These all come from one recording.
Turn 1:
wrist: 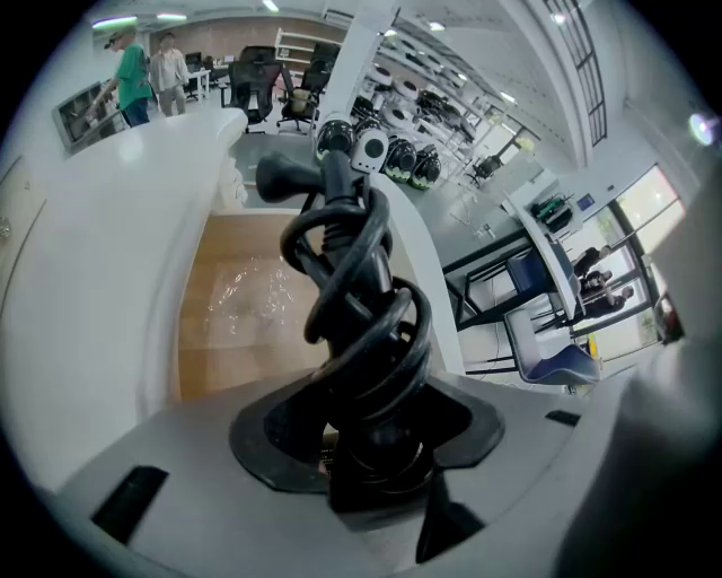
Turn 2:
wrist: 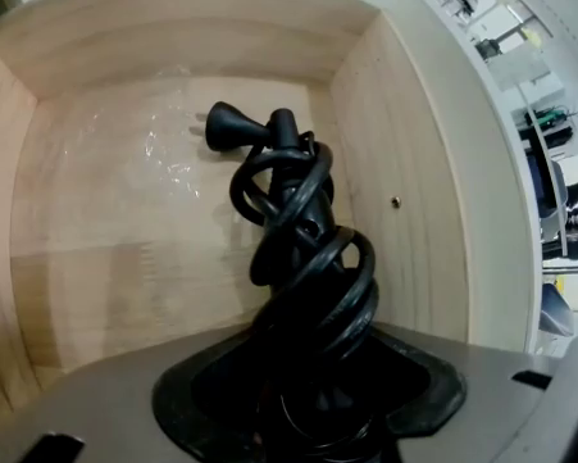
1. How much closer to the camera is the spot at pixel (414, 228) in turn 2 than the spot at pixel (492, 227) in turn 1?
94.0 inches
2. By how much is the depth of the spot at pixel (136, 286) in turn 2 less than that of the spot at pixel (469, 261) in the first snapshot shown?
37.1 inches
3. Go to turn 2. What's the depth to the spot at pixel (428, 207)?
approximately 3.1 inches
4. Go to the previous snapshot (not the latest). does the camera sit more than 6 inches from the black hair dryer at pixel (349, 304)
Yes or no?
no
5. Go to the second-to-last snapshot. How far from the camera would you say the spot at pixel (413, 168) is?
approximately 63.5 inches
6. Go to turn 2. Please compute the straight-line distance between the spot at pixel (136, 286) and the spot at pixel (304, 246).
approximately 3.5 inches
